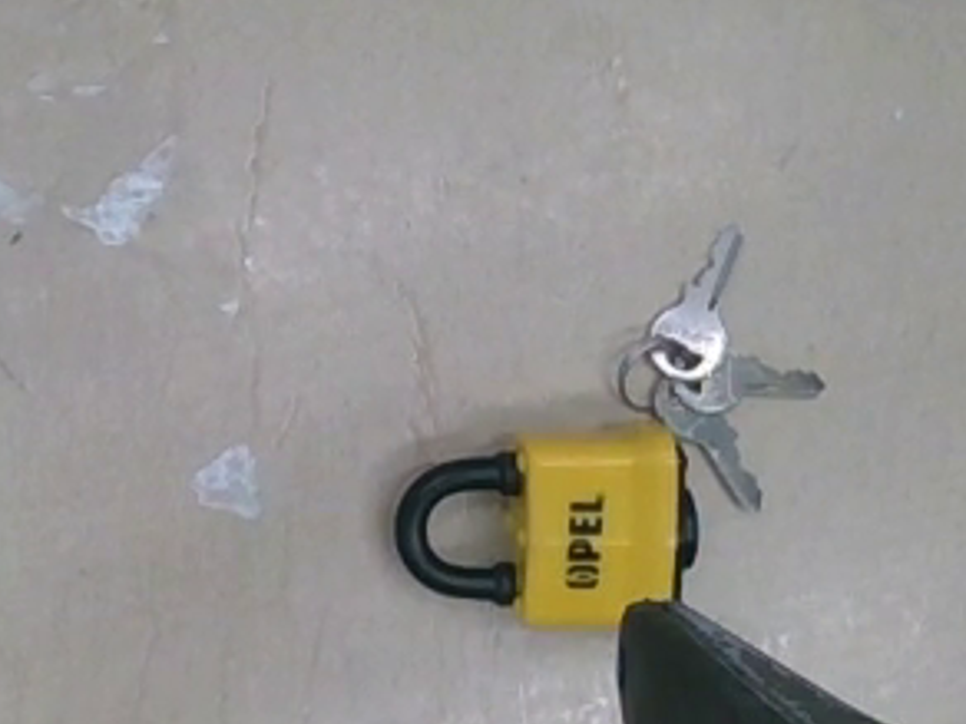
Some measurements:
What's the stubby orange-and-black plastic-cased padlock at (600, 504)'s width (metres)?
0.044m, roughly.

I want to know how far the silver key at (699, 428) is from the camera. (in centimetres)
Approximately 35.1cm.

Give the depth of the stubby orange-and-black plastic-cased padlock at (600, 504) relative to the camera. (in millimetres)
Its depth is about 320mm.

